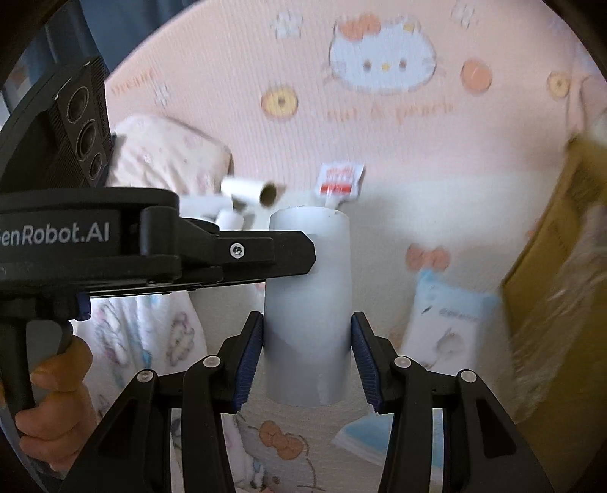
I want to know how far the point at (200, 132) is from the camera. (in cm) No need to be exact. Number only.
41
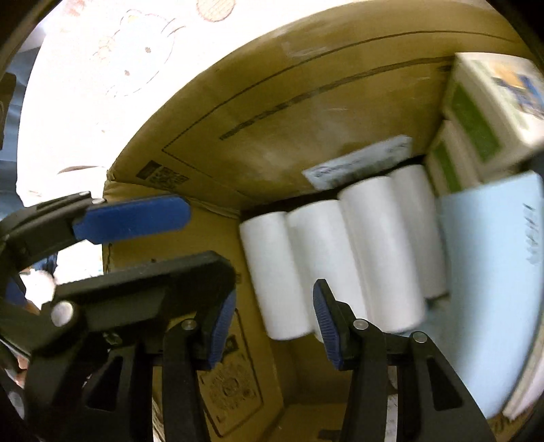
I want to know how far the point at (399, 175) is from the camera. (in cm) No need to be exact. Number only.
15
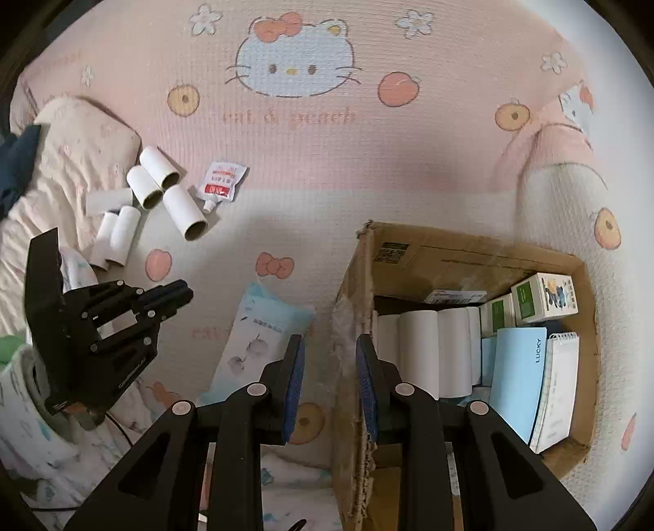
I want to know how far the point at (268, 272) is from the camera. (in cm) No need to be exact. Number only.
34
